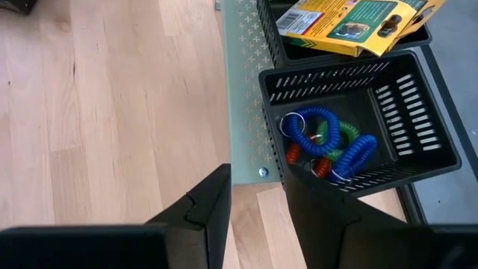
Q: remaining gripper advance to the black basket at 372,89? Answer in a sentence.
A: Measured along the approach axis, the fingertips are short of the black basket at 372,89 by 0.169 metres.
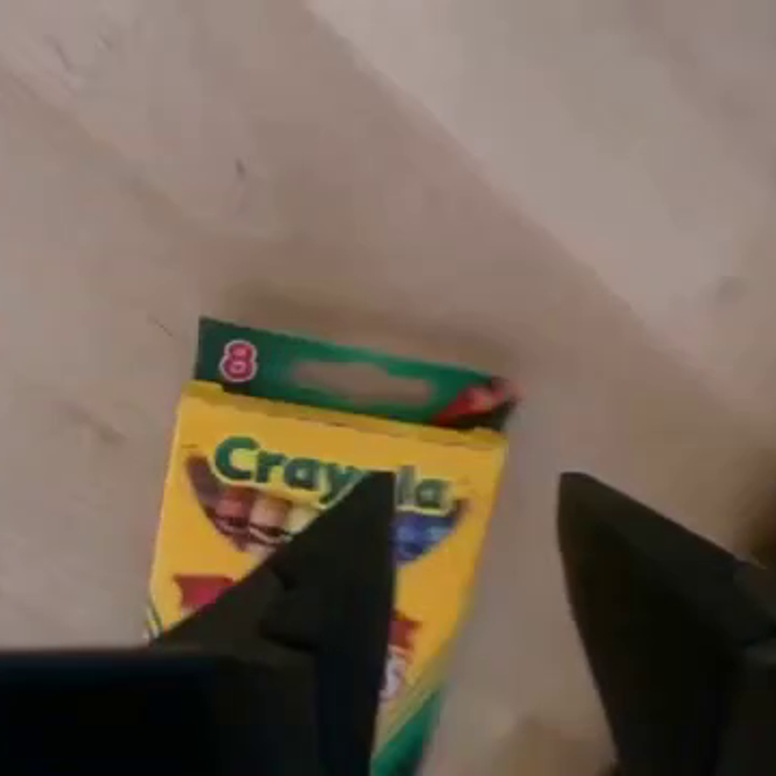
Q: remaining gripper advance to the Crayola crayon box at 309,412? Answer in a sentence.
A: Measured along the approach axis, the fingertips are short of the Crayola crayon box at 309,412 by 0.043 metres.
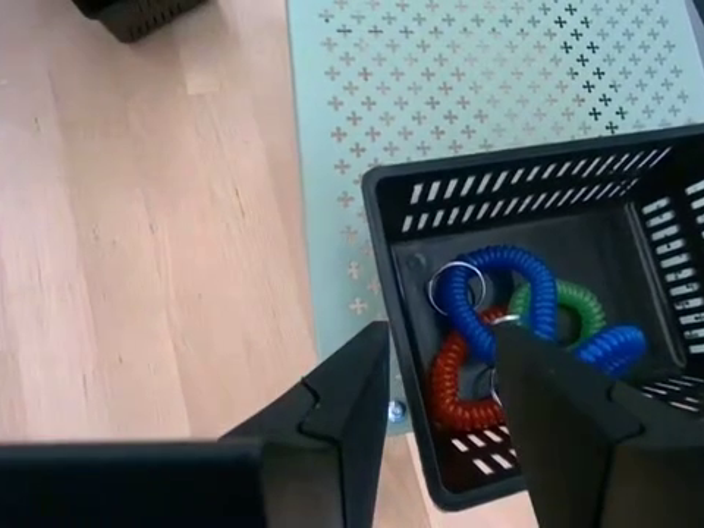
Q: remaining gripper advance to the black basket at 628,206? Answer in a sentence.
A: Measured along the approach axis, the fingertips are short of the black basket at 628,206 by 0.137 metres.
